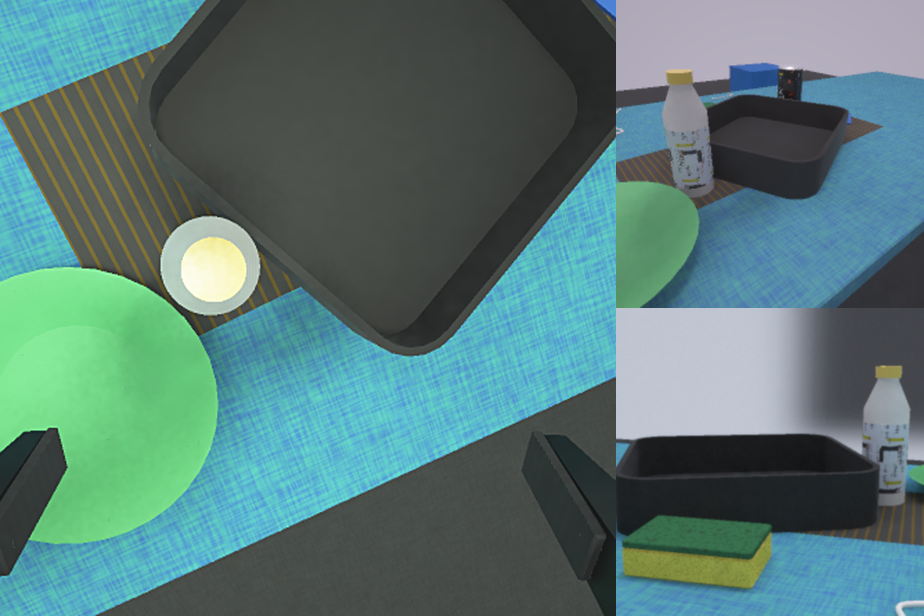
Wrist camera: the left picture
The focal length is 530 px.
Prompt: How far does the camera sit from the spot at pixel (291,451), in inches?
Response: It's about 17.2 in away.

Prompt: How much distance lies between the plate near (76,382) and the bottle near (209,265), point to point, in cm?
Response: approx 20.9 cm

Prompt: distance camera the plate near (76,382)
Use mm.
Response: About 391 mm from the camera.

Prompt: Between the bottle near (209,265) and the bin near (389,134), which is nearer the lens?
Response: The bottle, it seems.

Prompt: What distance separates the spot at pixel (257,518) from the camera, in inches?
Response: About 17.2 in.

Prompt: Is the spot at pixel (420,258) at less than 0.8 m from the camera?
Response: Yes

